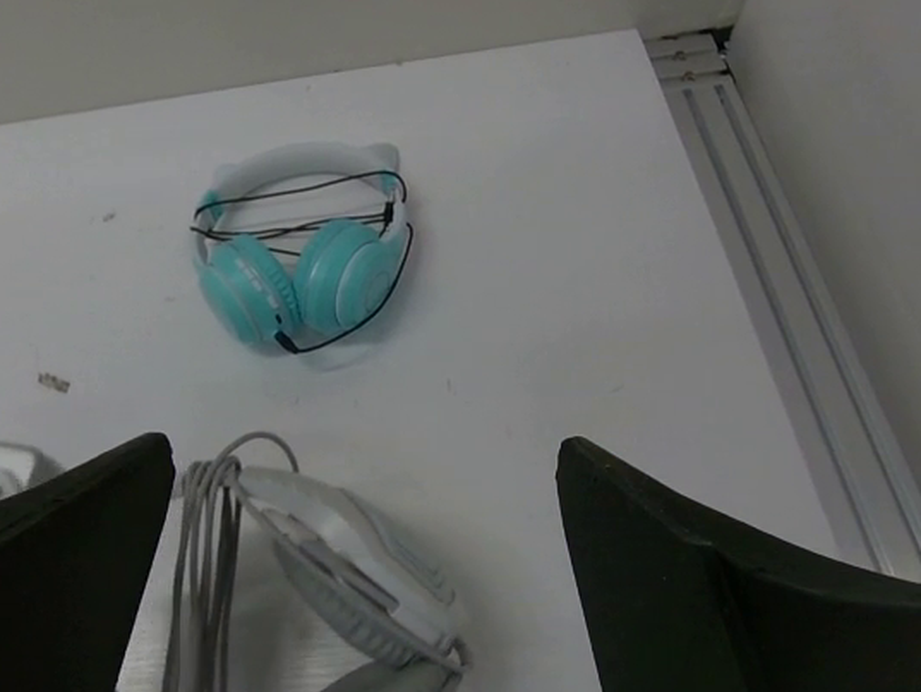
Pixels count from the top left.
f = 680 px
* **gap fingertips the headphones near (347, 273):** 340 mm.
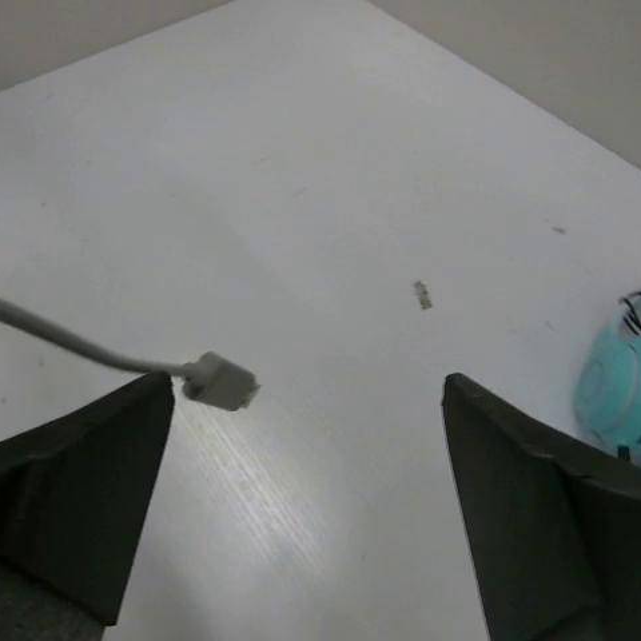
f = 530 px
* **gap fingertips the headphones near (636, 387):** 303 mm.
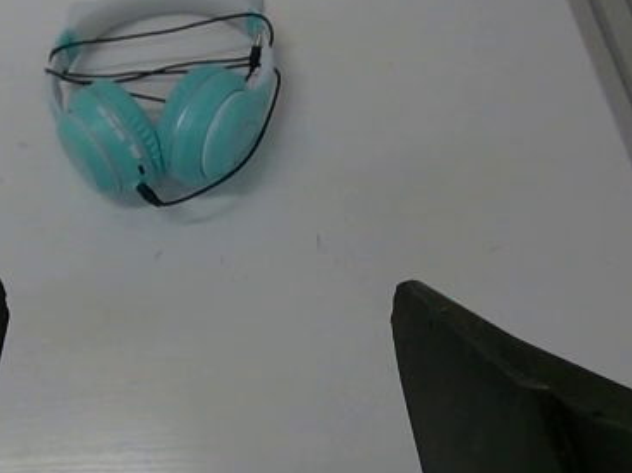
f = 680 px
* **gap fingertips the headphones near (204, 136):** 312 mm.
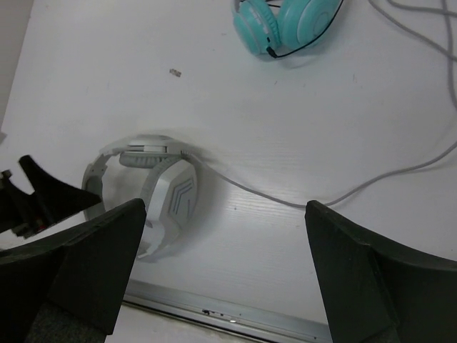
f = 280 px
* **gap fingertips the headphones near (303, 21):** 336 mm.
